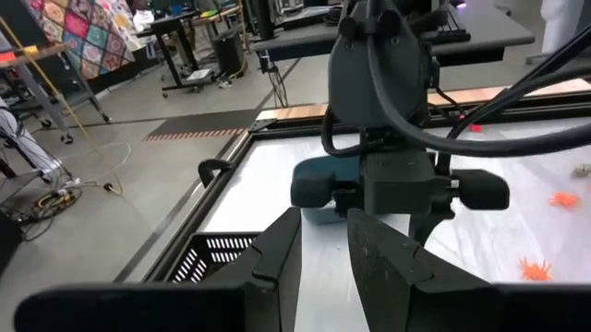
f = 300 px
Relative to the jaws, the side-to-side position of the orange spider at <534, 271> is 0.24 metres to the right.
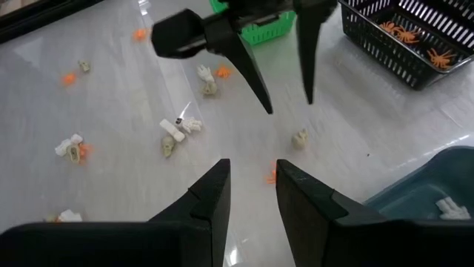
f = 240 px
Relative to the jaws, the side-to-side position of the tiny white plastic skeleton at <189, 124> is 0.07 metres to the left.
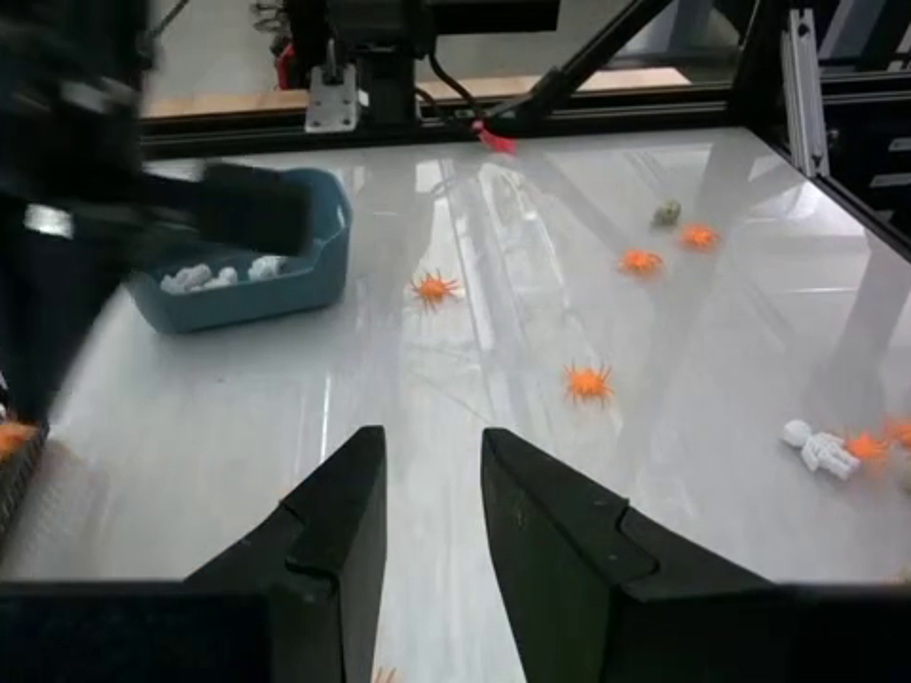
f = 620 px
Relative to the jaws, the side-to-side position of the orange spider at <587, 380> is 0.11 metres to the right.
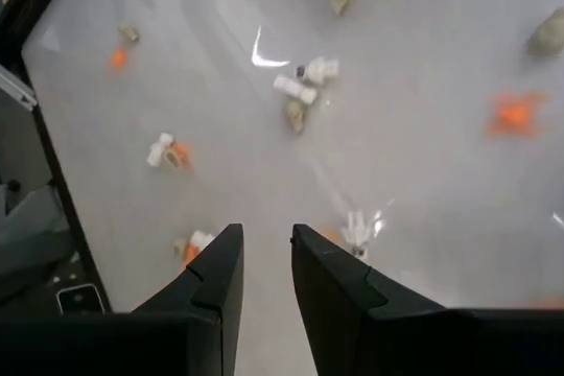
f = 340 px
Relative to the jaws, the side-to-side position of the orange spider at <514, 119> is 0.15 metres to the right.
